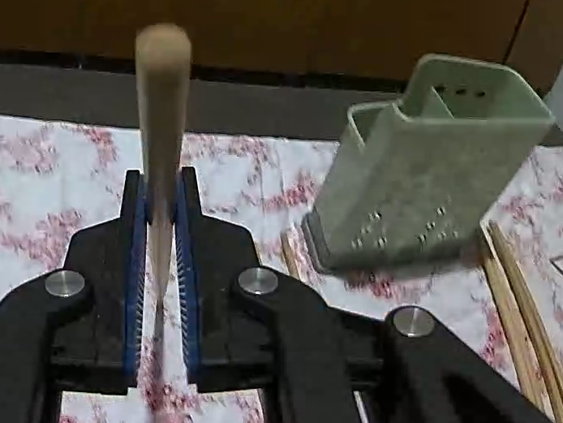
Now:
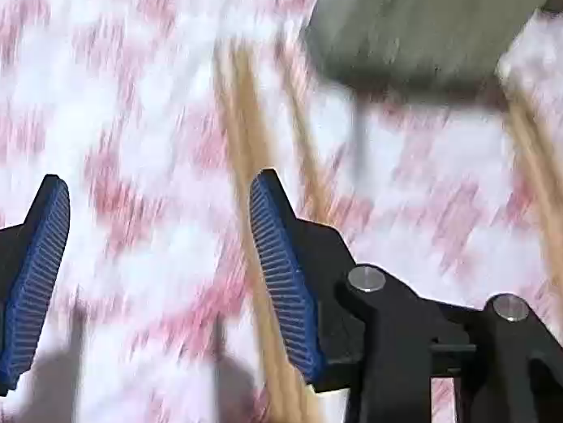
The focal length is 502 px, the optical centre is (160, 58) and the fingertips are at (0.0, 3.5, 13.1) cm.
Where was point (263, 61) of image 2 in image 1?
[271, 258]
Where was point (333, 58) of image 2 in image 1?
[331, 251]
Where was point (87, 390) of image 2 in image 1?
out of view
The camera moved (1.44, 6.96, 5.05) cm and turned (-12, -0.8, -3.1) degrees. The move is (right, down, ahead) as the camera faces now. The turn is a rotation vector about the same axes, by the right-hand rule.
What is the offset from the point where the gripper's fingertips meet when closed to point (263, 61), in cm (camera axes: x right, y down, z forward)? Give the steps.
Match in image 1: (271, 258)
Lens distortion: too large to triangulate
Estimated depth ~ 28.5 cm
Right of the camera = (x - centre x) * depth / focal length = (263 - 160) * 28.5 / 502 = 5.8 cm
Down from the camera = (y - centre y) * depth / focal length = (61 - 58) * 28.5 / 502 = 0.2 cm
From the fingertips = (right, down, depth) - fingertips = (5.8, 0.2, 28.5) - (0.0, 3.5, 13.1) = (5.8, -3.3, 15.4) cm
Between the fingers? no
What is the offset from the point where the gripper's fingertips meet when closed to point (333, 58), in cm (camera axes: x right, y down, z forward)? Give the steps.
Match in image 1: (331, 251)
Lens distortion: too large to triangulate
Estimated depth ~ 26.8 cm
Right of the camera ~ 9.6 cm
Down from the camera ~ 0.0 cm
From the fingertips = (right, down, depth) - fingertips = (9.6, 0.0, 26.8) - (0.0, 3.5, 13.1) = (9.6, -3.5, 13.7) cm
Between the fingers? no
